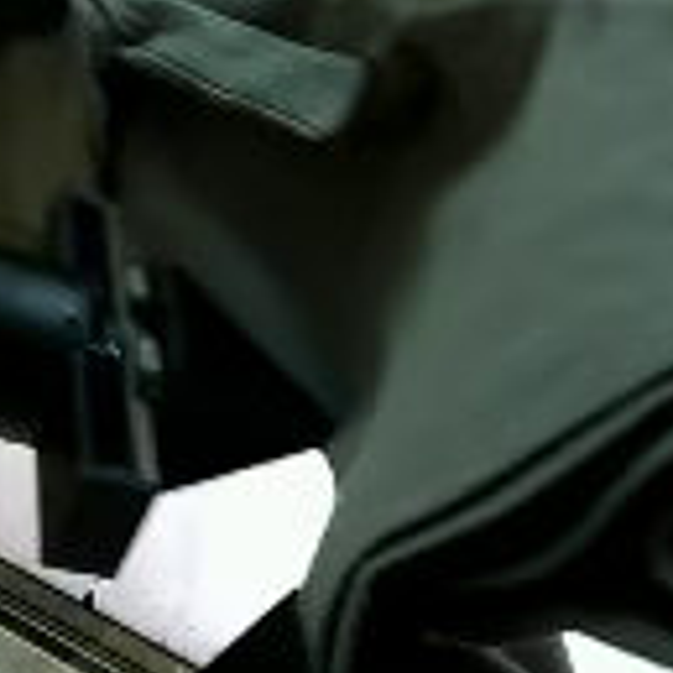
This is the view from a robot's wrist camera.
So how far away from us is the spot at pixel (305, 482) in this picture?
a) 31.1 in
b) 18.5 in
b
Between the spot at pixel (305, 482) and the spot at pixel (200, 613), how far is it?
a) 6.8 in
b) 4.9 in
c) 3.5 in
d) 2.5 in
c
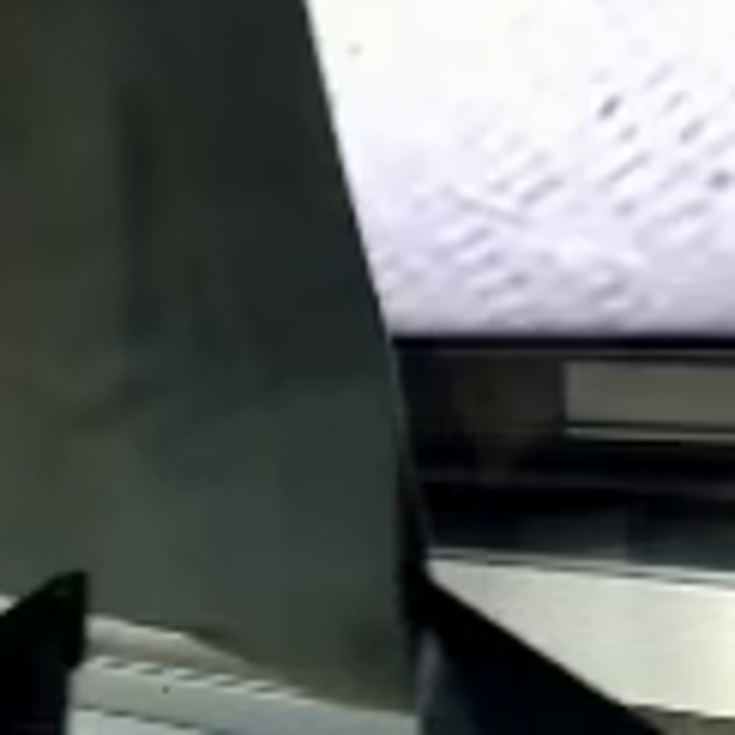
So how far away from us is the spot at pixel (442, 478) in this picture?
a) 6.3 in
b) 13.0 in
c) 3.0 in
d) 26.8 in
a
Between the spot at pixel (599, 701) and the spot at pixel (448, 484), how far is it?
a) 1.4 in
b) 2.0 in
a
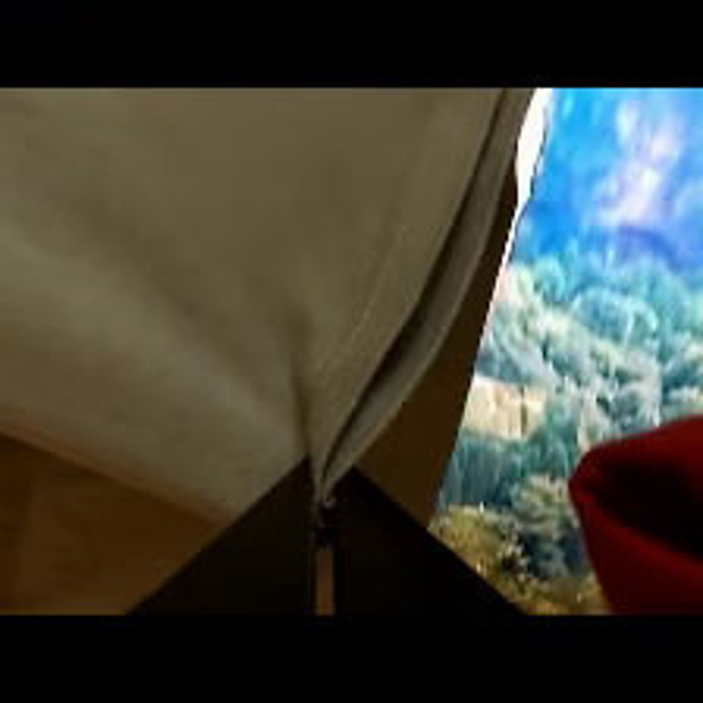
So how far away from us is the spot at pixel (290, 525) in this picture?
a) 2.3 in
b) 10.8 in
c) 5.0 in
c
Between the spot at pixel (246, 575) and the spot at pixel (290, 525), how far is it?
0.8 in
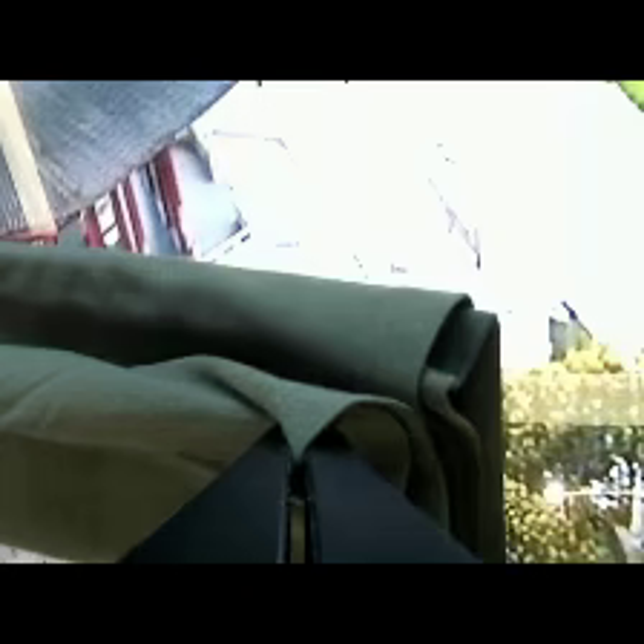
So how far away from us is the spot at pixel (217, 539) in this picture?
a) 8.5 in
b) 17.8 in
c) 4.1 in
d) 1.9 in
c
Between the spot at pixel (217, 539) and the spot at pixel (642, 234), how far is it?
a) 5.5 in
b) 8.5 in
a
